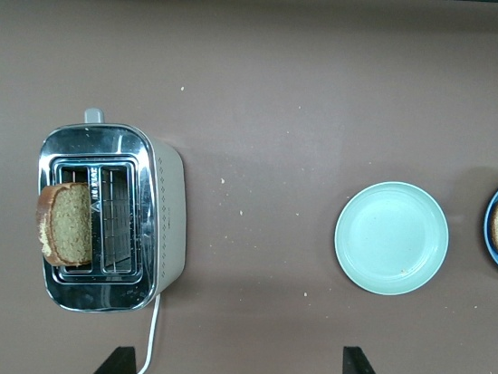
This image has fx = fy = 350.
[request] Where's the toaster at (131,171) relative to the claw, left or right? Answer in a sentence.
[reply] Relative to the end effector, the toaster at (131,171) falls on the left.
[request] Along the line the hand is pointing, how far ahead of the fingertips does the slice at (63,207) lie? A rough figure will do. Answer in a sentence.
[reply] Counting only the direction the gripper points, the slice at (63,207) is ahead of the jaw tips by 0.27 m.
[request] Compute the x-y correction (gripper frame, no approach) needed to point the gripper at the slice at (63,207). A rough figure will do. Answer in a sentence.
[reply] In the tool frame, pointing the fingers straight at the slice at (63,207) calls for a shift of 0.23 m left and 0.06 m up.
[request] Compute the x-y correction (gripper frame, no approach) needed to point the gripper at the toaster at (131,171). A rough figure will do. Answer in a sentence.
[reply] Aligning the claw with the toaster at (131,171) in the end effector's frame takes 0.16 m left and 0.10 m up.
